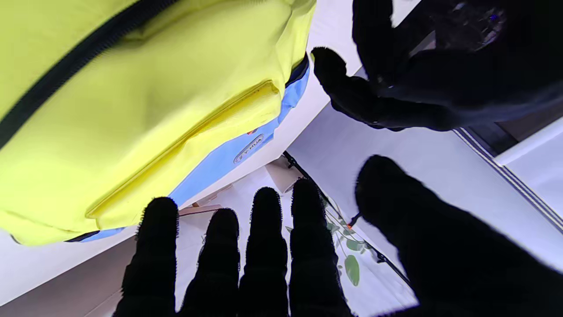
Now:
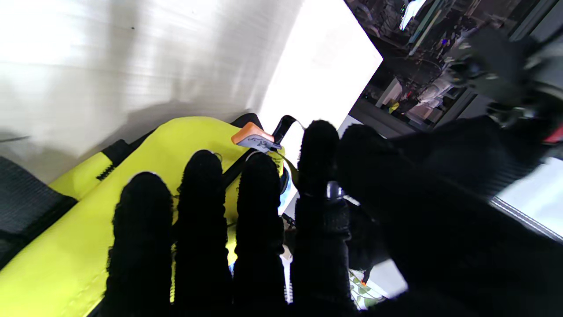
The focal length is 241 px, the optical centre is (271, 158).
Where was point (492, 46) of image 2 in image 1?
out of view
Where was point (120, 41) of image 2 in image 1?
out of view
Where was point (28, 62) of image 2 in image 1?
out of view
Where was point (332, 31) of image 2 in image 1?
out of view
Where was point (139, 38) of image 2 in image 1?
out of view
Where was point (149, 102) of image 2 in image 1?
out of view
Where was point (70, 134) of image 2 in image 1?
out of view
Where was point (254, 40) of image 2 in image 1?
out of view
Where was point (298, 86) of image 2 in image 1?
out of view
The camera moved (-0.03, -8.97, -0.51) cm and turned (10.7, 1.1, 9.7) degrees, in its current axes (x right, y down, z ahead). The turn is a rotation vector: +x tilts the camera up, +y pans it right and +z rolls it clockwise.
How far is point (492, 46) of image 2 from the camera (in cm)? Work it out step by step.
Match in image 1: out of view, so can't triangulate
Depth by eye ≈ 14.9 cm
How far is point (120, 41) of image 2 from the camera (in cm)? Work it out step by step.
Match in image 1: out of view, so can't triangulate
Depth by eye ≈ 11.5 cm
